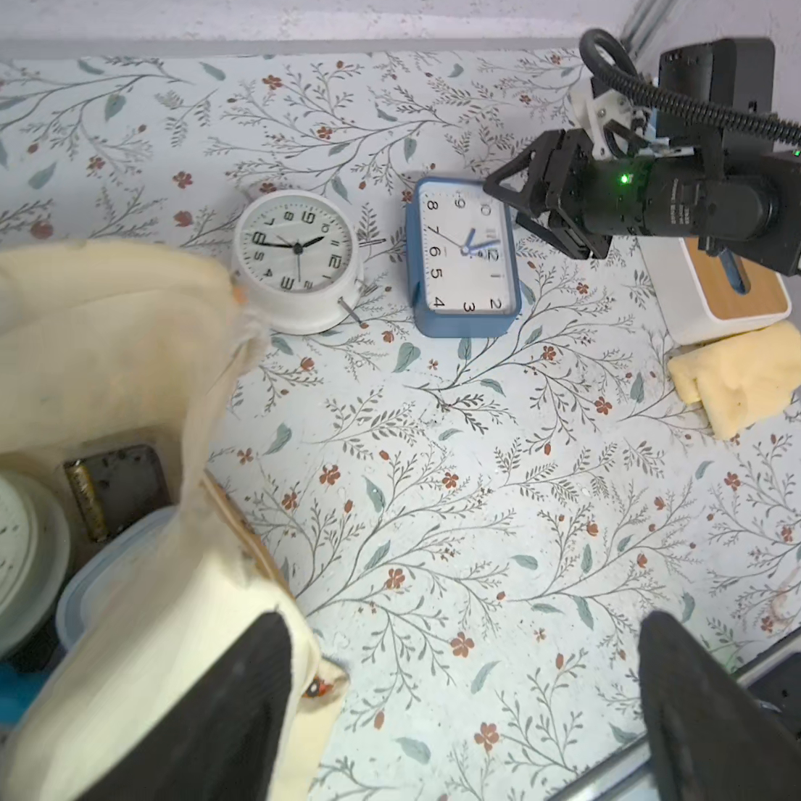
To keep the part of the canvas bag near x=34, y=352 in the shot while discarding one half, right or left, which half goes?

right

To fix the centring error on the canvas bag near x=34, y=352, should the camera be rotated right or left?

left

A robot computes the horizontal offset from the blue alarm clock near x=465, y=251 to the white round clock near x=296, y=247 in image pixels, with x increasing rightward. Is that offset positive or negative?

negative

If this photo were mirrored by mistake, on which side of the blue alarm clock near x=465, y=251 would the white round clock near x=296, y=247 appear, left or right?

right

